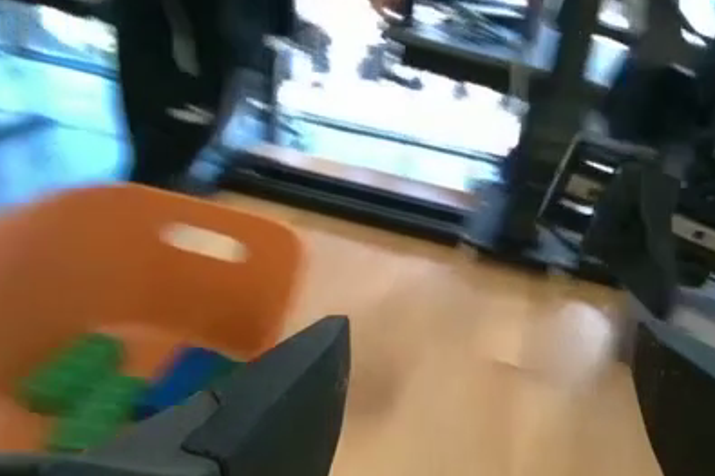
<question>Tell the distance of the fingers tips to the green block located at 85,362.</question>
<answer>Something like 37.1cm.</answer>
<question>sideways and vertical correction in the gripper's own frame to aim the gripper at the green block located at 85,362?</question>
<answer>You'd move 24.4cm left and 14.9cm down.</answer>
